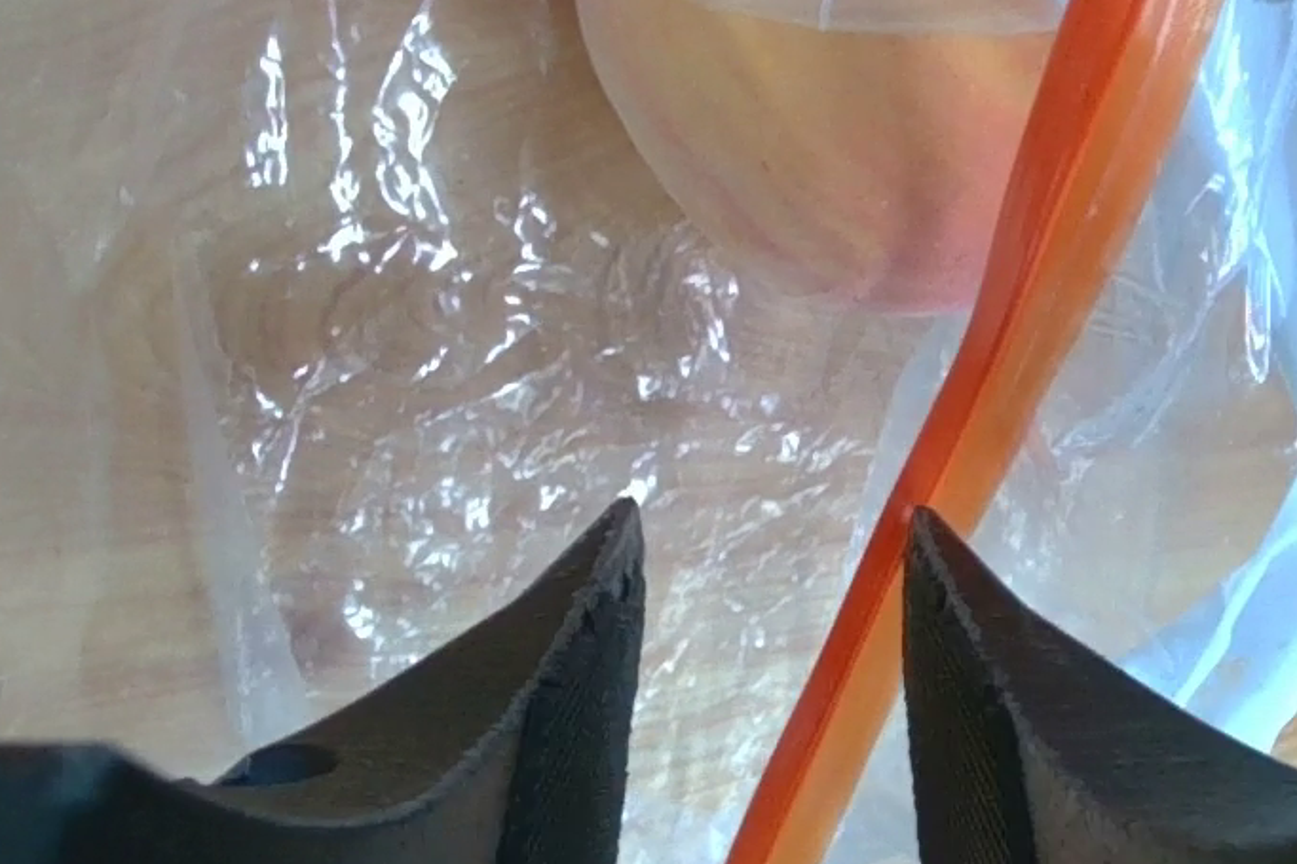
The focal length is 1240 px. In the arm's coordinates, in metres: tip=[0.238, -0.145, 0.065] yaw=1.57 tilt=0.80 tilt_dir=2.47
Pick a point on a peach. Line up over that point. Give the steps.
Peach: pixel (830, 57)
Where the gripper would land: (578, 411)
Error right in the image ~ 0.025 m
Error up in the image ~ 0.055 m
Image right, in the arm's axes = (cos(yaw), sin(yaw)) = (cos(1.57), sin(1.57)) = (0.001, 1.000)
Image up, in the arm's axes = (-sin(yaw), cos(yaw)) = (-1.000, 0.001)
Move = error right * image right + error up * image up = 0.025 * (0.001, 1.000) + 0.055 * (-1.000, 0.001) = (-0.055, 0.025) m
Goal = tip + move = (0.238, -0.145) + (-0.055, 0.025) = (0.183, -0.120) m
Distance to move = sqrt((-0.055)**2 + 0.025**2) = 0.060 m
Lined up before moving (within 0.02 m)? 0.060 >= 0.02, so no
